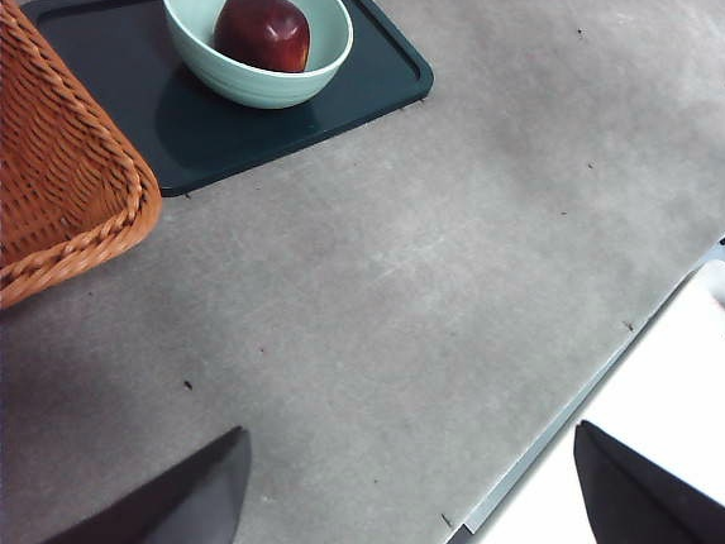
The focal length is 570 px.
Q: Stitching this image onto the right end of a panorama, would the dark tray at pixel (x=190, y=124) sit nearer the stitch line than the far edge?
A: yes
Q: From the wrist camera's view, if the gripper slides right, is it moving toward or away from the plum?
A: away from
